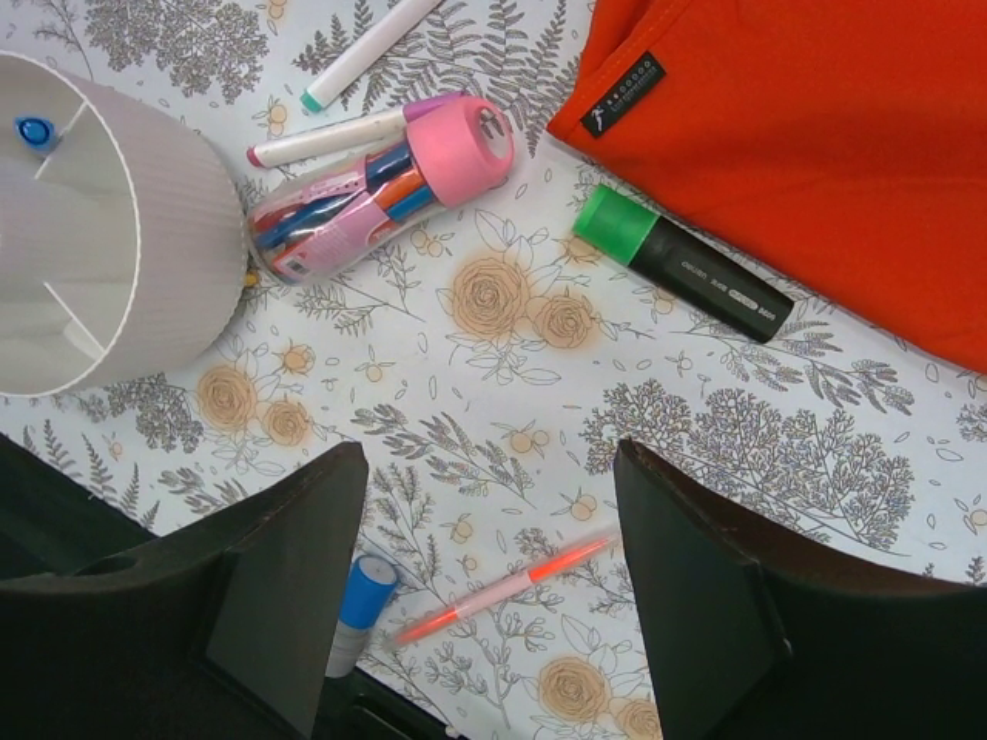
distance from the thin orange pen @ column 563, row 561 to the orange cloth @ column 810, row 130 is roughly 0.23 metres
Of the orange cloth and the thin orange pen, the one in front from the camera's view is the orange cloth.
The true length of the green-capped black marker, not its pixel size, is 0.10 metres.
